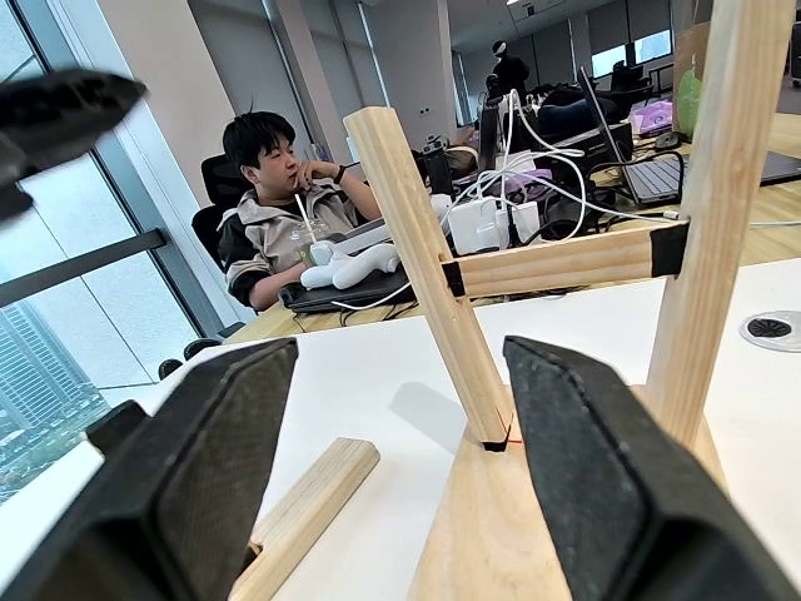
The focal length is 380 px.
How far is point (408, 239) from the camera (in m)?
0.220
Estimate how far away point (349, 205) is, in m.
1.320
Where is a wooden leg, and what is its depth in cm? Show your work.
Pixel: (295, 522)
Opposite edges: (278, 503), (319, 535)
Size in pixels = sqrt((319 - 278)**2 + (535 - 503)**2) = 52 px
True size ~ 3.6 cm
Distance = focal length * true size / size in pixels = 380 * 3.6 / 52 = 26.3 cm
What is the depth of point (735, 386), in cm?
25.3
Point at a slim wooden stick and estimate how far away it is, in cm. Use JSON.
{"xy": [749, 34], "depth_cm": 13.0}
